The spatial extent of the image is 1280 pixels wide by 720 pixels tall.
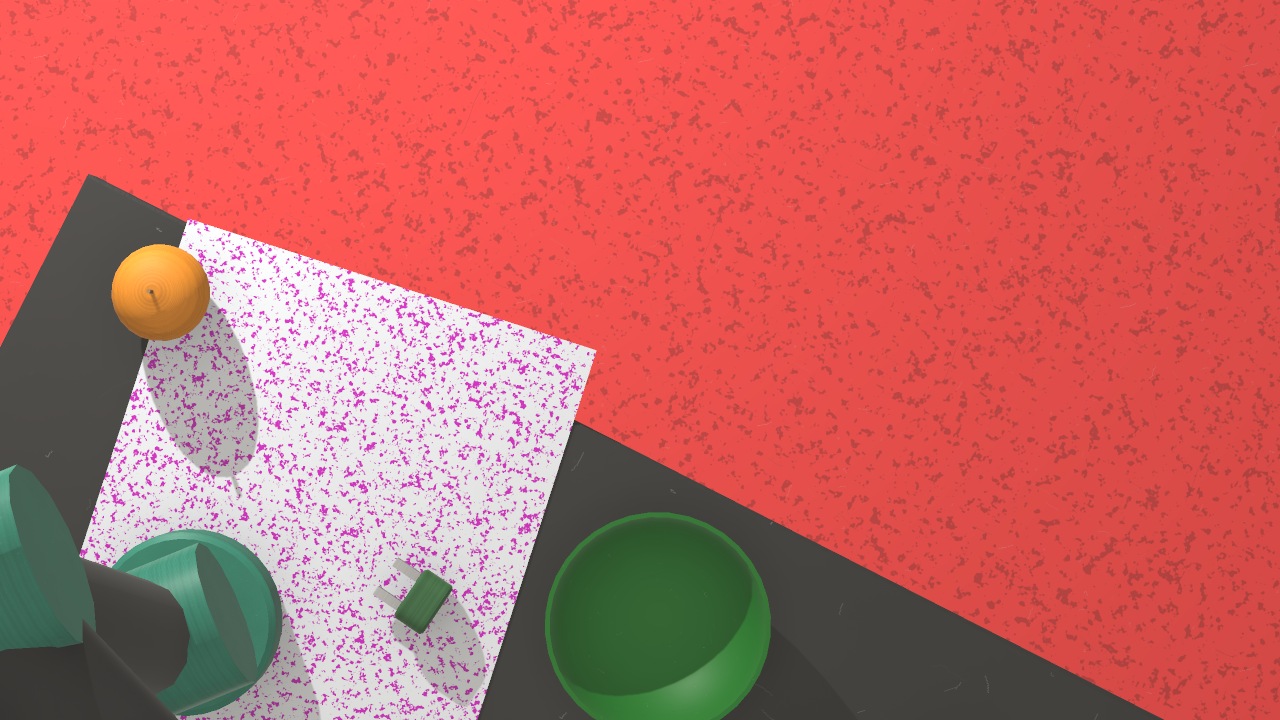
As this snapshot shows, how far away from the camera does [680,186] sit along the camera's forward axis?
221.2 cm

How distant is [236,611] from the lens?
1.423 m

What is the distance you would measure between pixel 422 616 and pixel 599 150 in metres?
0.802

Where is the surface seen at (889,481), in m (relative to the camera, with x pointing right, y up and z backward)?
(0.234, -0.114, -2.212)

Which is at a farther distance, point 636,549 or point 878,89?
point 878,89

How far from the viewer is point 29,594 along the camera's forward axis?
1.040 meters

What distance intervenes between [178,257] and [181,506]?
165 mm

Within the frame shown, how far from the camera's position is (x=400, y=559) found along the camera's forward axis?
1.513 m

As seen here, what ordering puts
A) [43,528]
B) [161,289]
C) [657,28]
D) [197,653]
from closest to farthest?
1. [43,528]
2. [197,653]
3. [161,289]
4. [657,28]

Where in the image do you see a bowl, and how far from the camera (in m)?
(657, 621), 1.523 m

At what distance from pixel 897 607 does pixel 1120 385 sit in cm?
75.3

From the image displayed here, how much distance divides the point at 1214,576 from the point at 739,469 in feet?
1.495

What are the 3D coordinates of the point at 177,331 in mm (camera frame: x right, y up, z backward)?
(-291, 18, -1486)

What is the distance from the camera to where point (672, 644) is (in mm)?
1523

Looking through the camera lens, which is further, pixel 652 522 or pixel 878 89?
pixel 878 89

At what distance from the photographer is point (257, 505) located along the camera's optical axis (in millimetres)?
1526

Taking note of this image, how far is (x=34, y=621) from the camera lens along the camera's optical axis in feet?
3.432

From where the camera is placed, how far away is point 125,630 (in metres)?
1.232
